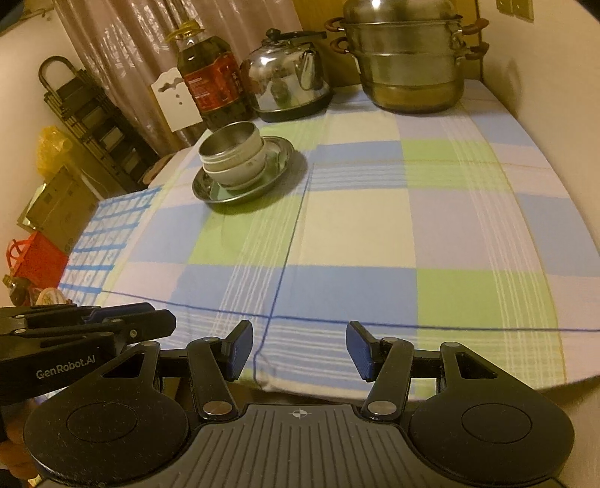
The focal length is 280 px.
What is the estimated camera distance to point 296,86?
0.601 metres

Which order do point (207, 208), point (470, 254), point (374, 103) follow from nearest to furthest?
point (470, 254) < point (207, 208) < point (374, 103)

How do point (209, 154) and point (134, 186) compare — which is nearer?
point (209, 154)

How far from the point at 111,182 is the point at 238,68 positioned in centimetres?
178.6

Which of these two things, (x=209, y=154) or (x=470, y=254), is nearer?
(x=470, y=254)

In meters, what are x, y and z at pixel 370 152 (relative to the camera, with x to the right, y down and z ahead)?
(0.136, -0.200, 0.486)

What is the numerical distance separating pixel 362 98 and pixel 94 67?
233.2 centimetres

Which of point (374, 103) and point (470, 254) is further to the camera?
point (374, 103)

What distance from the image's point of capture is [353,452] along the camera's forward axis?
0.145ft

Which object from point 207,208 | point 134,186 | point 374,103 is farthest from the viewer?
point 134,186

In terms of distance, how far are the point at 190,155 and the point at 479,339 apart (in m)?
0.786

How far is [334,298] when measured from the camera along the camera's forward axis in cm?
32.9

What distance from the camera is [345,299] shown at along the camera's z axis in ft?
1.061

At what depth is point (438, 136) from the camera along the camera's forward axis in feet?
1.515

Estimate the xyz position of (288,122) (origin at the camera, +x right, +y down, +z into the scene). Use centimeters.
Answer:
(-2.5, -35.3, 66.5)

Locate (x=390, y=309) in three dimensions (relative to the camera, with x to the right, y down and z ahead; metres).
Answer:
(0.103, 0.056, 0.297)

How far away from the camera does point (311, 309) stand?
13.01 inches

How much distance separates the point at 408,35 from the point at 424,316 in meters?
0.509

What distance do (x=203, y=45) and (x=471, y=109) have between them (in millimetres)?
691

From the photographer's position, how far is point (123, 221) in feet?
4.021

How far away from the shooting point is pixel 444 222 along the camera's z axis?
343mm

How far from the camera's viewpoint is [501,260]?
0.921ft

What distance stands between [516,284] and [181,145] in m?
2.322
